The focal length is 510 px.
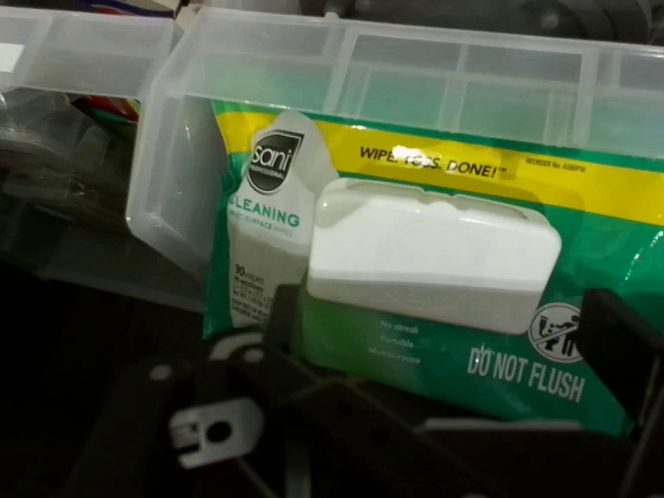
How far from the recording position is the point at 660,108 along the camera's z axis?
19.5 cm

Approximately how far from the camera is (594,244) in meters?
0.23

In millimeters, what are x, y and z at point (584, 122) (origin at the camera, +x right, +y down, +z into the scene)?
(101, -51, 199)

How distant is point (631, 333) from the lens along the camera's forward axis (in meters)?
0.13

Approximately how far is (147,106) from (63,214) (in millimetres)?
304

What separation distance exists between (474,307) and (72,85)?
234mm

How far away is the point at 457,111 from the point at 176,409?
0.544 feet

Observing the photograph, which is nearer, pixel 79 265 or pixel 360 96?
pixel 360 96

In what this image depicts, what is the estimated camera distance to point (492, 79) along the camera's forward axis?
21.2 cm

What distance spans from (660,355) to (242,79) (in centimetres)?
19.8

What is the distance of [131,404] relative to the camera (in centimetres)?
9.7

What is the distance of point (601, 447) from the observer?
0.290 feet

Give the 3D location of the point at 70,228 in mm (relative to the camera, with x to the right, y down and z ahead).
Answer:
(-277, -22, 549)

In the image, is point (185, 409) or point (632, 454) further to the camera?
point (185, 409)

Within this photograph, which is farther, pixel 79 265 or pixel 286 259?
pixel 79 265

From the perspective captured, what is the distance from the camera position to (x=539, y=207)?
23.5 centimetres

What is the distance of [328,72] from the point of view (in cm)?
22.9
